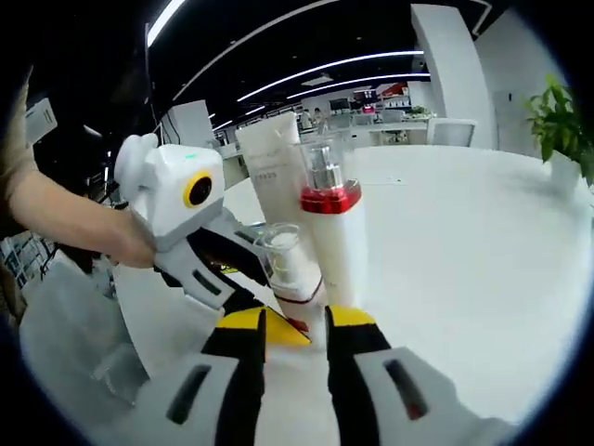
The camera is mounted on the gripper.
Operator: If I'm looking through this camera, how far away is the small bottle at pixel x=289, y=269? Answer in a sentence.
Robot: The estimated depth of the small bottle at pixel x=289, y=269 from the camera is 109 mm.
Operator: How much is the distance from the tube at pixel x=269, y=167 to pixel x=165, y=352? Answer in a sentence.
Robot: Between the tube at pixel x=269, y=167 and pixel x=165, y=352, the distance is 252 mm.
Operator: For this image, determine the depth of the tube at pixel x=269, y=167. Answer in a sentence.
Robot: The scene depth at the tube at pixel x=269, y=167 is 150 mm.
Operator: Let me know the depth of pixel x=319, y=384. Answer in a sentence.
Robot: The estimated depth of pixel x=319, y=384 from the camera is 119 mm.
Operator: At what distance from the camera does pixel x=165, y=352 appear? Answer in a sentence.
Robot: From the lens, pixel x=165, y=352 is about 162 mm away.
